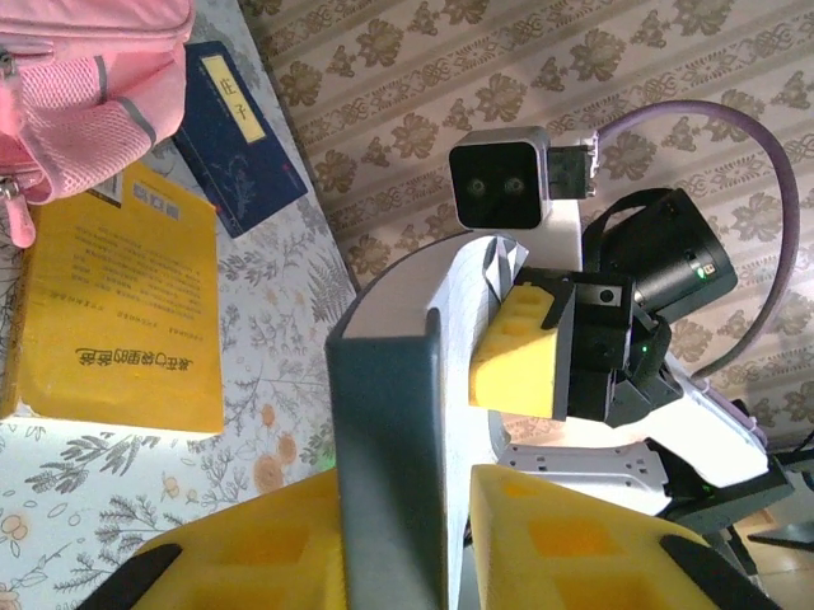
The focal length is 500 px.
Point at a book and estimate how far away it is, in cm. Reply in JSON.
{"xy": [115, 346], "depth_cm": 31.3}
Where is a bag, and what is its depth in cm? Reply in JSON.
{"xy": [92, 70], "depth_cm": 29.8}
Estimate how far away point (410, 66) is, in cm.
71.3
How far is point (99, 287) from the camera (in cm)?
31.8
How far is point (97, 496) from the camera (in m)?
0.288
